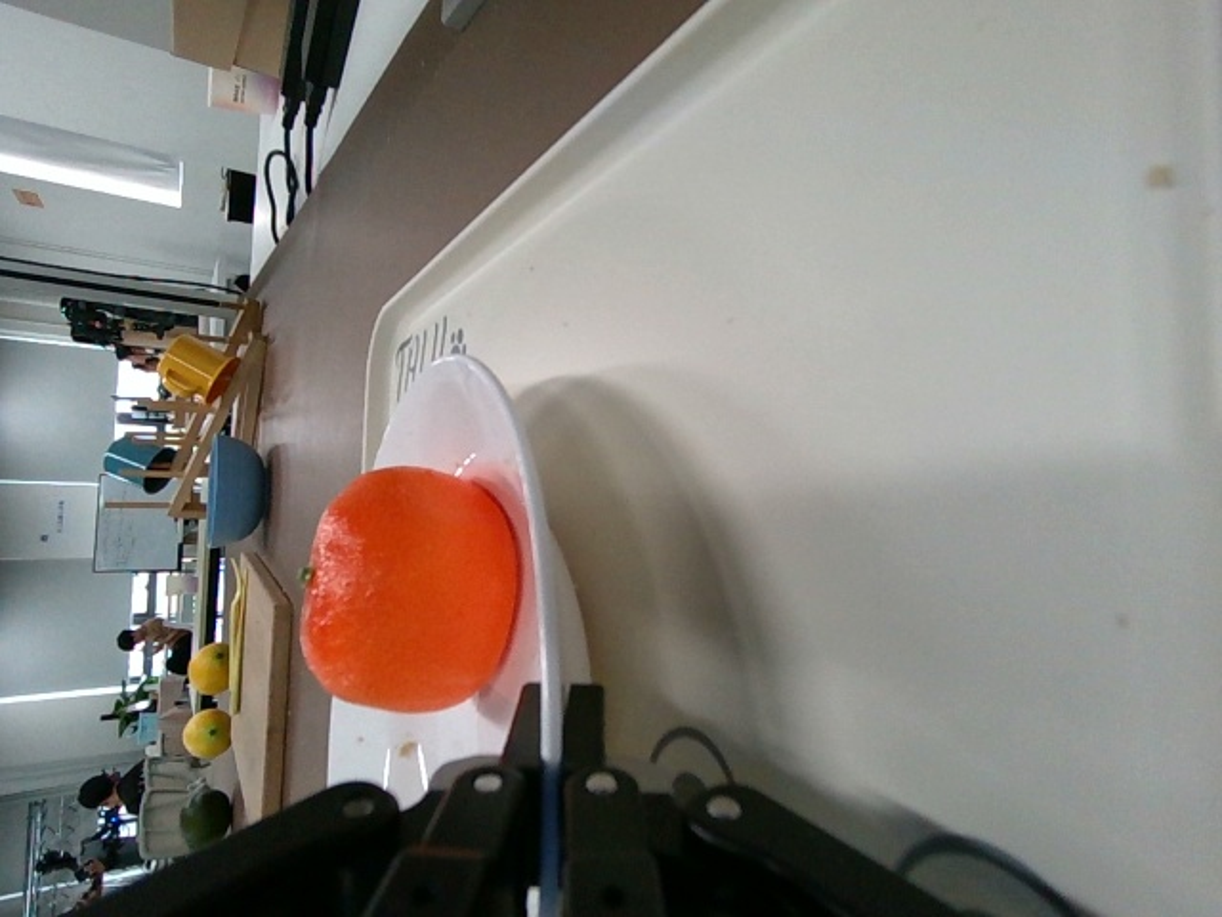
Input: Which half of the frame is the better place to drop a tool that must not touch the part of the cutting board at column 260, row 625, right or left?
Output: Right
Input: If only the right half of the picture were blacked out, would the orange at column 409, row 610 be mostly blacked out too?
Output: No
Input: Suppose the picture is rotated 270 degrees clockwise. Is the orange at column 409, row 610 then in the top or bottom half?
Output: Bottom
